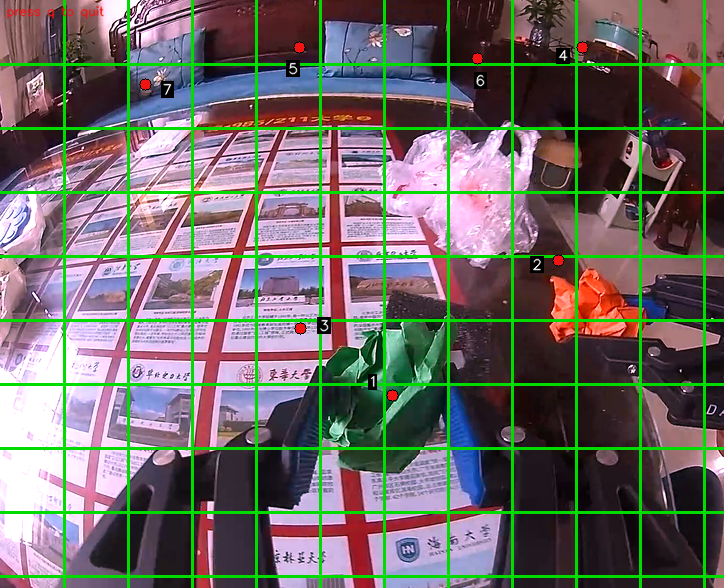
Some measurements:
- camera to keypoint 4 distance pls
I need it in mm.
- About 1016 mm.
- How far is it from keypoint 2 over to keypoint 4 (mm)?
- Somewhere around 1729 mm.
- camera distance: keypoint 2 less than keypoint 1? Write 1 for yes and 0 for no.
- 0
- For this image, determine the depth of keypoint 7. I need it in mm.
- 1143 mm.
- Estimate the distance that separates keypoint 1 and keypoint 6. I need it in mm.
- It comes to 1176 mm.
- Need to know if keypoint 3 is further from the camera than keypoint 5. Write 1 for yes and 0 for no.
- 0
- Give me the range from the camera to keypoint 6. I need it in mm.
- Somewhere near 844 mm.
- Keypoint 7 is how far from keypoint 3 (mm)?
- They're about 1825 mm apart.
